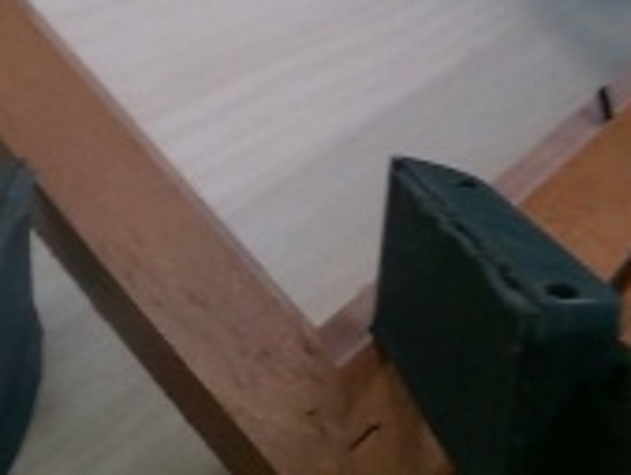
Which of the spot at (x=151, y=16) or the spot at (x=128, y=424) is the shorter distance from the camera? Use a full sentence.
Between the spot at (x=151, y=16) and the spot at (x=128, y=424), the one more in the foreground is the spot at (x=128, y=424).
Which has the larger depth value, the spot at (x=349, y=252) or the spot at (x=483, y=360)? Use a full sentence.
Out of the spot at (x=349, y=252) and the spot at (x=483, y=360), the one further from the camera is the spot at (x=349, y=252).
Is the spot at (x=16, y=46) at less than 18 cm from the camera? (Y/N)
Y
Compute the depth of the spot at (x=296, y=65) in camera coordinates. Roughly is fine. Use a full sentence.
From the lens, the spot at (x=296, y=65) is about 21 cm away.
What's the depth of the spot at (x=240, y=413) in this frame? Roughly is fine. Use a full sentence.
Seen from the camera, the spot at (x=240, y=413) lies at a depth of 9 cm.
If I drew a straight line from the spot at (x=296, y=65) to the spot at (x=483, y=360), how long would it be? Roughly is fine. Use a full sentence.
The segment joining the spot at (x=296, y=65) and the spot at (x=483, y=360) has a length of 14 cm.
How far is it from the spot at (x=128, y=424) over to the spot at (x=16, y=46)? Roughly is fine. Use a full sentence.
The real-world distance between the spot at (x=128, y=424) and the spot at (x=16, y=46) is approximately 7 cm.
Could you tell me how far apart the spot at (x=349, y=252) and the spot at (x=240, y=413) really are? Roughly is fine. Use a full sentence.
The actual distance between the spot at (x=349, y=252) and the spot at (x=240, y=413) is close to 10 cm.
